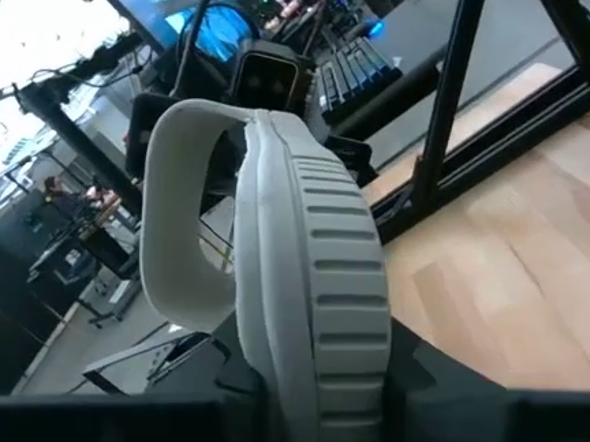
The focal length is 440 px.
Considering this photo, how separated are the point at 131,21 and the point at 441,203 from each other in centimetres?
57.1

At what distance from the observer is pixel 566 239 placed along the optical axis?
0.384 m

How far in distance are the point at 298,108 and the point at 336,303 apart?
0.291 m

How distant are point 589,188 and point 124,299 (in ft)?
13.677

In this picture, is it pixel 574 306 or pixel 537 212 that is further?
pixel 537 212

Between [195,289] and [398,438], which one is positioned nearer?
[398,438]

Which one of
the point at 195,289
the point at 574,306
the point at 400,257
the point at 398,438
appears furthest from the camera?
the point at 400,257

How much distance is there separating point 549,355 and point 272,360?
0.320 meters

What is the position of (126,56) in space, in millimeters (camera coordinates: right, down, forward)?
(-387, -377, 986)

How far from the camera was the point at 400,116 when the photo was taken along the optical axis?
2.611 feet

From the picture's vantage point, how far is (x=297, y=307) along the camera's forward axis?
69mm

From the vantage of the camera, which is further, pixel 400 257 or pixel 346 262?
pixel 400 257

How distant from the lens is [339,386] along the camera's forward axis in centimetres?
6.7

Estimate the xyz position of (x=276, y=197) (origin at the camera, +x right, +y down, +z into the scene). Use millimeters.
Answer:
(-3, -4, 79)

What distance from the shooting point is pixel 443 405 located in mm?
53

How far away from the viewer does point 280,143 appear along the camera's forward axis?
9.5 cm

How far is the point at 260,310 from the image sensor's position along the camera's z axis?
0.231 feet

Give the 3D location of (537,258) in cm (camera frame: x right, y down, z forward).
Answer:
(20.4, 3.2, 39.0)

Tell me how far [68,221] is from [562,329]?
4.186 meters

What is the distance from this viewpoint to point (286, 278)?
0.070 meters

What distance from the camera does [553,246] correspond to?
1.271 ft

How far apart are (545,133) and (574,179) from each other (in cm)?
8.9

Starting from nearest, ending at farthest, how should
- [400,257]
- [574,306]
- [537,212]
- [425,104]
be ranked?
1. [574,306]
2. [537,212]
3. [400,257]
4. [425,104]
